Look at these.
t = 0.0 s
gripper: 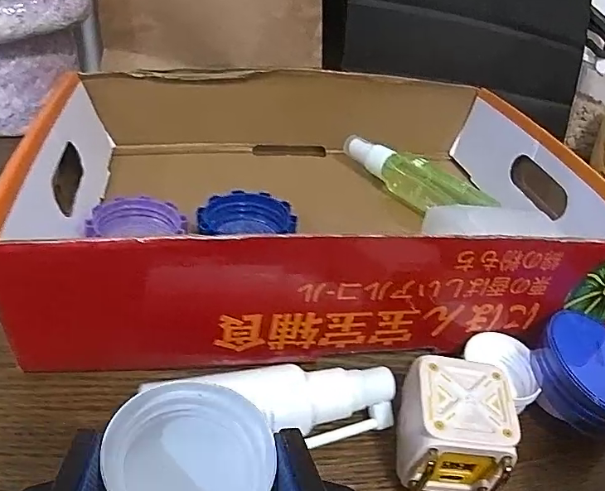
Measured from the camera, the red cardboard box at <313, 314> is 19.8 cm away.
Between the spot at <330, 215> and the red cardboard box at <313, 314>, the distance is 13.8 cm.
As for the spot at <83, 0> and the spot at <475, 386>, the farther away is the spot at <83, 0>.
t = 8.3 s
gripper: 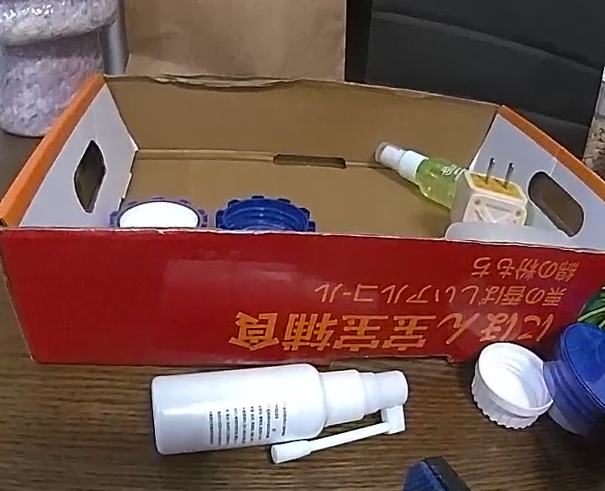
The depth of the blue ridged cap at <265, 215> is 28.6 cm.
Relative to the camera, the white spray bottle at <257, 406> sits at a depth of 16.4 cm.
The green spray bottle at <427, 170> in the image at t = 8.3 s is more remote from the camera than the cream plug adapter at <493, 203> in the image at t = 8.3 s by 8.2 cm.
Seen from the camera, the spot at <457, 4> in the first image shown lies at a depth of 40.3 cm.
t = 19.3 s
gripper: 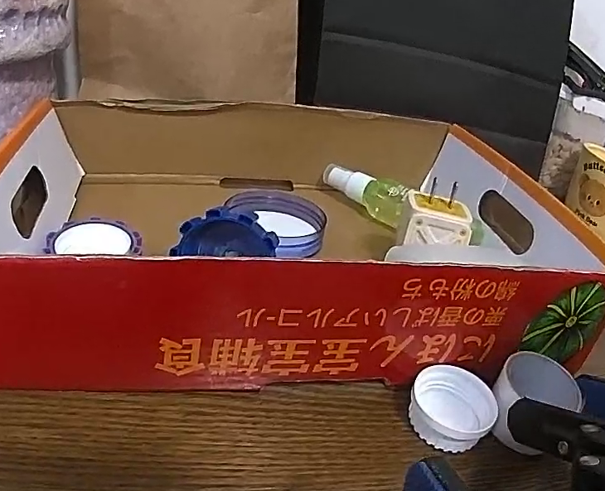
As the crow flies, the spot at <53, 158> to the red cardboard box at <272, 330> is 21.2 cm.
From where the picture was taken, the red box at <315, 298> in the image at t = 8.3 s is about 19.2 cm away.
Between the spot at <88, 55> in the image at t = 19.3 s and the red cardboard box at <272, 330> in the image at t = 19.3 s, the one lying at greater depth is the spot at <88, 55> in the image at t = 19.3 s.
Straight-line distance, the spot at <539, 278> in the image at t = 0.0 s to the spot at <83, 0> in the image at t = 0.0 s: 39.9 cm.
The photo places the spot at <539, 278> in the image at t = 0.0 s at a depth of 21.5 cm.
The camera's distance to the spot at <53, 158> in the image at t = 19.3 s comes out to 30.8 cm.
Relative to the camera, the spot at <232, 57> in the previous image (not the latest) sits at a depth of 43.7 cm.
